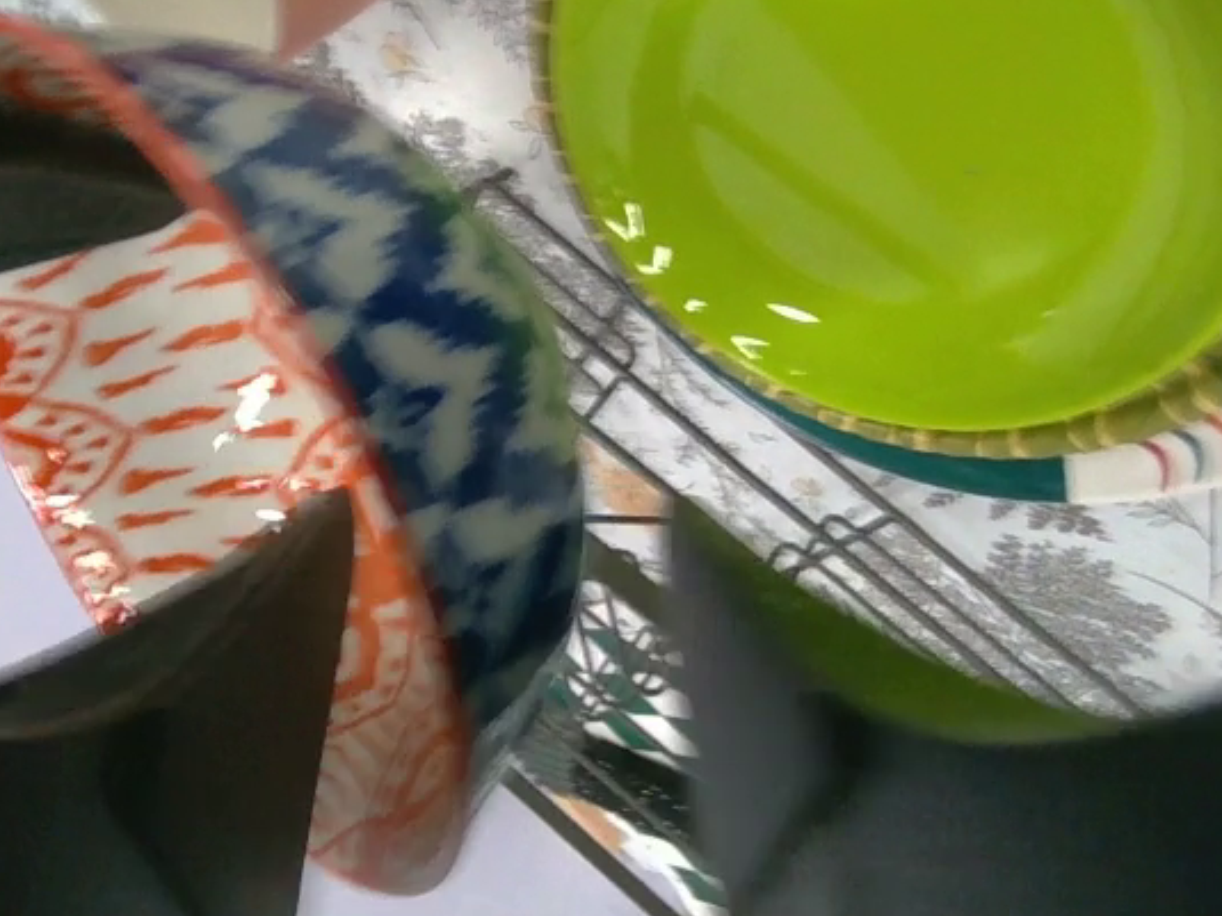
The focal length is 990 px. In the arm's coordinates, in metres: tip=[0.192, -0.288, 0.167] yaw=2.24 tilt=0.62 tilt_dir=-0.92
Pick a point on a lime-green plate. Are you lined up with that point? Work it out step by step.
Lime-green plate: at (930, 76)
Where the gripper would land, going straight down: (843, 125)
Error right in the image ≈ 0.014 m
Error up in the image ≈ 0.017 m
Image right, in the arm's axes = (cos(yaw), sin(yaw)) = (cos(2.24), sin(2.24)) = (-0.620, 0.784)
Image up, in the arm's axes = (-sin(yaw), cos(yaw)) = (-0.784, -0.620)
Move = error right × image right + error up × image up = 0.014 × (-0.620, 0.784) + 0.017 × (-0.784, -0.620) = (-0.022, 0.000) m
New position = tip + move = (0.192, -0.288) + (-0.022, 0.000) = (0.170, -0.288) m
Distance to move = √((-0.022)² + 0.000²) = 0.022 m
Lined up (within 0.02 m)? 0.022 ≥ 0.02, so no
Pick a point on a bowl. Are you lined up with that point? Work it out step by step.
Bowl: at (211, 378)
Where the gripper would land, going straight down: (843, 125)
Error right in the image ≈ -0.057 m
Error up in the image ≈ -0.002 m
Image right, in the arm's axes = (cos(yaw), sin(yaw)) = (cos(2.24), sin(2.24)) = (-0.620, 0.784)
Image up, in the arm's axes = (-sin(yaw), cos(yaw)) = (-0.784, -0.620)
Move = error right × image right + error up × image up = -0.057 × (-0.620, 0.784) + (-0.002) × (-0.784, -0.620) = (0.037, -0.043) m
New position = tip + move = (0.192, -0.288) + (0.037, -0.043) = (0.229, -0.331) m
Distance to move = √(0.037² + (-0.043)²) = 0.057 m
Lined up (within 0.02 m)? 0.057 ≥ 0.02, so no
